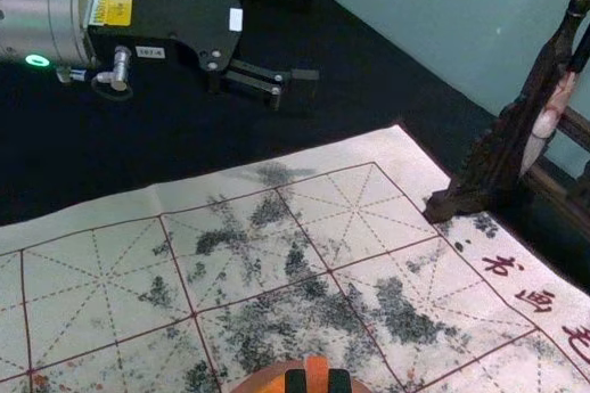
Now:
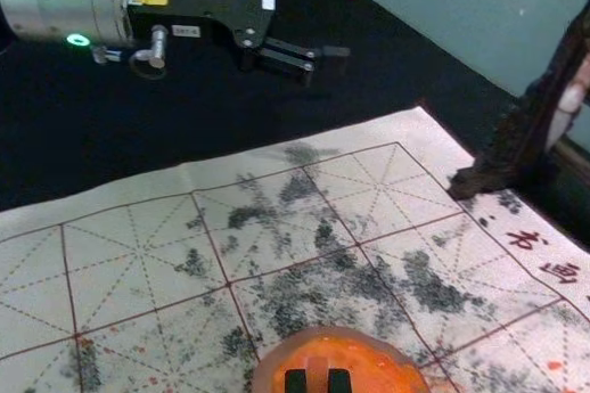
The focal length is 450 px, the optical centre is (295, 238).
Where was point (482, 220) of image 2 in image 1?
[457, 244]
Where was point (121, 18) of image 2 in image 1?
[81, 39]
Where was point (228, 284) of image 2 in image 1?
[193, 314]
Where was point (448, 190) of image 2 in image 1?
[423, 213]
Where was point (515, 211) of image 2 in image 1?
[491, 235]
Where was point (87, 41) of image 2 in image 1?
[46, 62]
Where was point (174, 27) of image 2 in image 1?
[138, 48]
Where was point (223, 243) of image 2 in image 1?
[190, 270]
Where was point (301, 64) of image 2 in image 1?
[268, 88]
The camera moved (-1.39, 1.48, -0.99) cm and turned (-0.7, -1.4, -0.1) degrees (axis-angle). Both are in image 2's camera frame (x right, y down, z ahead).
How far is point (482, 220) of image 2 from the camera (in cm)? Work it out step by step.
Match in image 1: (457, 244)
Lens distortion: small
With the camera's turn undone = (457, 244) rotated by (0.7, 1.4, 0.1) degrees = (470, 239)
Shift in y = 239 - 220 = 19 px
Pixels from centre = 239 - 238 = 1 px
Depth = (focal length * move down - pixels from centre * move ahead) / shift = (450 * 1.48 - 1 * (-0.99)) / 19 = (666 - (-0.99)) / 19 = 666.99 / 19 = 35.1 cm
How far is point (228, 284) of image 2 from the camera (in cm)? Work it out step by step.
Match in image 1: (193, 314)
Lens distortion: small
With the camera's turn undone = (193, 314) rotated by (0.7, 1.4, 0.1) degrees = (205, 308)
Shift in y = 308 - 284 = 24 px
Pixels from centre = 308 - 238 = 70 px
Depth = (focal length * move down - pixels from centre * move ahead) / shift = (450 * 1.48 - 70 * (-0.99)) / 24 = (666 - (-69.3)) / 24 = 735.3 / 24 = 30.6 cm
